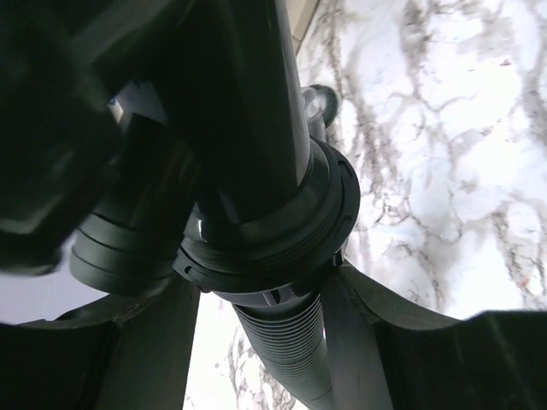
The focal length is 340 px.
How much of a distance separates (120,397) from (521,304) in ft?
1.201

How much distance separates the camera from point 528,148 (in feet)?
1.053

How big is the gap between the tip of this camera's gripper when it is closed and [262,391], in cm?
47.2

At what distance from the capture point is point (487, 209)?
341 millimetres

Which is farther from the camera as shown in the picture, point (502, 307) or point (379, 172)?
point (379, 172)

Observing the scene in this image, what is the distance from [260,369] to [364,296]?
1.690ft

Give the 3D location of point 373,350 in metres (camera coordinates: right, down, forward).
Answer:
(0.020, 0.029, 0.068)

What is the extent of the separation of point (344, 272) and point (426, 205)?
0.315m

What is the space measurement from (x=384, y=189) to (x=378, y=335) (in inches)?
14.82

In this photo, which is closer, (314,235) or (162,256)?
(162,256)

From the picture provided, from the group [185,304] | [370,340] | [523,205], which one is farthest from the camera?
[523,205]

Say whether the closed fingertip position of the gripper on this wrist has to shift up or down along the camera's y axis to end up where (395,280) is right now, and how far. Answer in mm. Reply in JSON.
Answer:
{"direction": "down", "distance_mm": 67}

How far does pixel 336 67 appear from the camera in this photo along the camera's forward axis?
0.482m

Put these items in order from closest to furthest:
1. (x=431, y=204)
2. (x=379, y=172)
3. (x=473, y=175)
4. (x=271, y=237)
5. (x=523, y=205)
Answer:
(x=271, y=237) < (x=523, y=205) < (x=473, y=175) < (x=431, y=204) < (x=379, y=172)

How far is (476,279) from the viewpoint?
34.3 centimetres

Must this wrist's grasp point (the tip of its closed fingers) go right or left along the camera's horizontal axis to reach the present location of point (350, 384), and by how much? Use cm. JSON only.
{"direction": "right", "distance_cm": 2.6}

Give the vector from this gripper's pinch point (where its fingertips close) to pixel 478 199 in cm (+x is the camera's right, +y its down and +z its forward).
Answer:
(21.8, -2.9, 19.8)

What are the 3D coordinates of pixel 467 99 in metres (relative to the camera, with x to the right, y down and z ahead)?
(0.209, -0.119, 0.361)

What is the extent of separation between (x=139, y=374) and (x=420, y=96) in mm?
417

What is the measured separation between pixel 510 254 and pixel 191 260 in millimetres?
343

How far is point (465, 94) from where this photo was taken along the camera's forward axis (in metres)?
0.363

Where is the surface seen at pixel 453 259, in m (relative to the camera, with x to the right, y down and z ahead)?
(0.192, 0.054, 0.360)

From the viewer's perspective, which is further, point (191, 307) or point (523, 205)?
point (523, 205)

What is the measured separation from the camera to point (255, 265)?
9.4cm

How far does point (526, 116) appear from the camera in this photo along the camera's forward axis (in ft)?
1.063

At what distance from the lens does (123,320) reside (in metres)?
0.070

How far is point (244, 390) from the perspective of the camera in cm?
56.2
